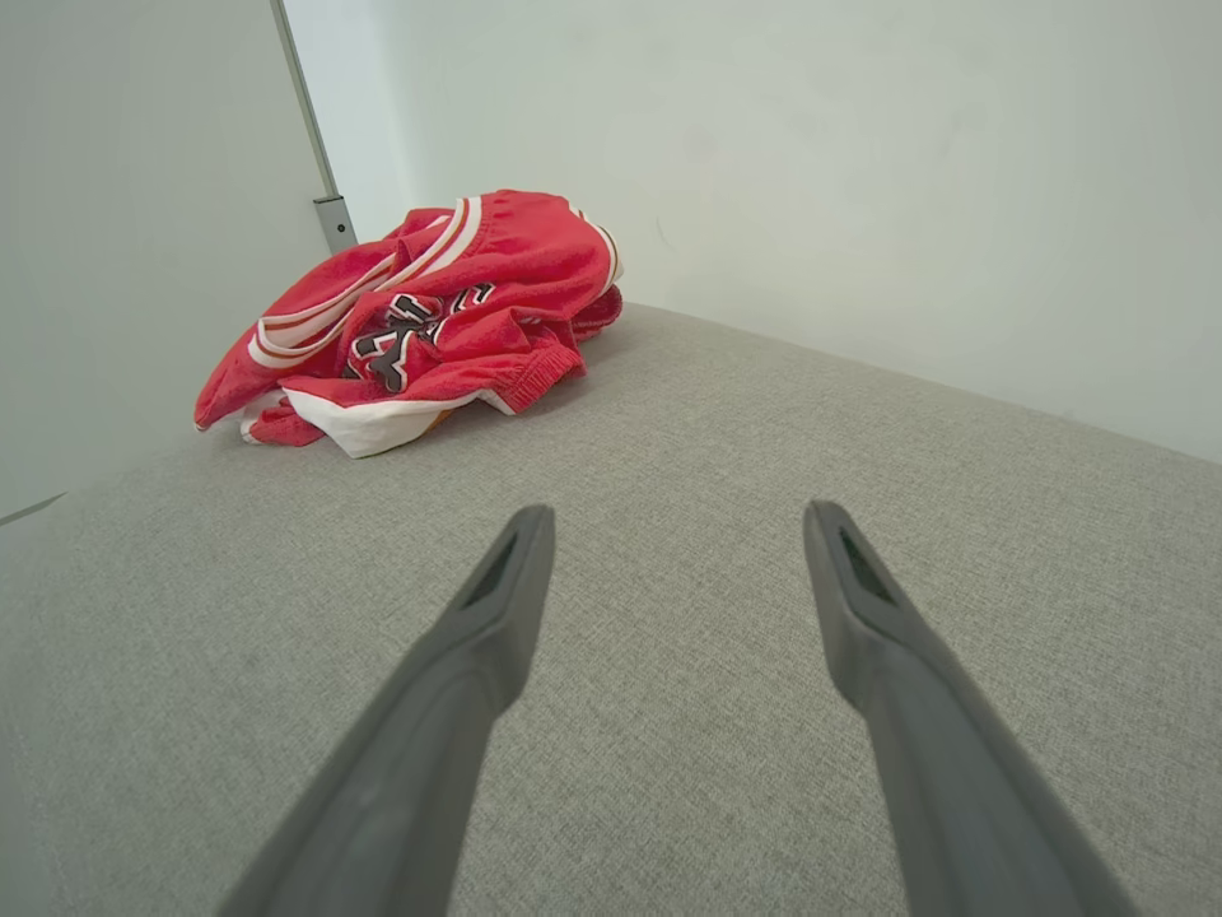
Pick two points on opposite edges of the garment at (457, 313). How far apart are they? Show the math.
Actual size ≈ 25.9 cm
Opposite edges: (203, 387), (619, 267)
Size in the image = √((619 − 203)² + (387 − 267)²) = 433 px
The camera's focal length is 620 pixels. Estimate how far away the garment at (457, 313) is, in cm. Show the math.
Depth = focal length × actual size / size in the image = 620 × 25.9 / 433 = 37.1 cm
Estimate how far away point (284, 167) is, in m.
0.867
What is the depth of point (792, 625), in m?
0.220
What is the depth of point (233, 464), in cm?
36.9
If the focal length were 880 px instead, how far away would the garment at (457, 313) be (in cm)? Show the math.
Depth = focal length × actual size / size in the image = 880 × 25.9 / 433 = 52.6 cm
